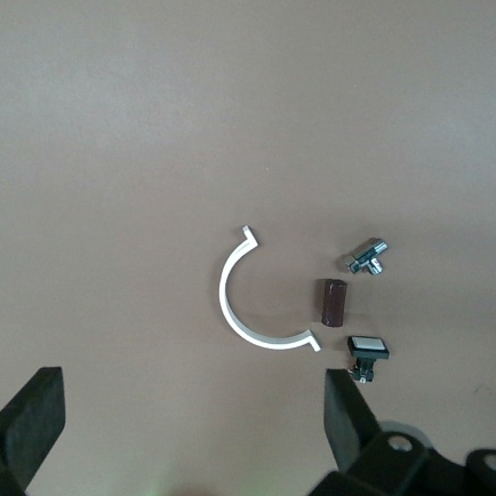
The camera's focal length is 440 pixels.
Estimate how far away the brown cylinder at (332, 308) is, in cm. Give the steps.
Physical span ≈ 6.4 cm
Endpoints: (331, 326), (336, 280)
Span in pixels = √((336 − 331)² + (326 − 280)²) = 46 px
Depth = focal length × physical span / span in pixels = 440 × 6.4 / 46 = 61.2 cm
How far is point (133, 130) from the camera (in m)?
0.596
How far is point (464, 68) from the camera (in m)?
0.564
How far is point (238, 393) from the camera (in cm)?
65.2
